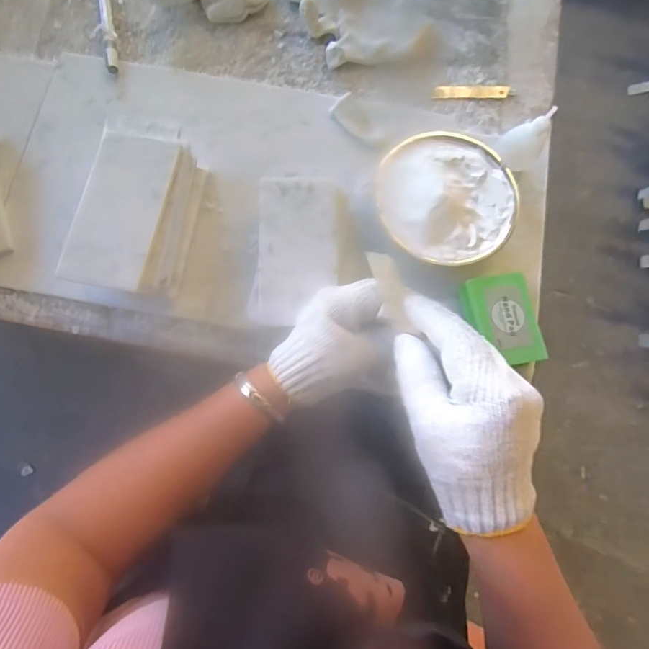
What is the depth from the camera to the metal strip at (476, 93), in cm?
52.3
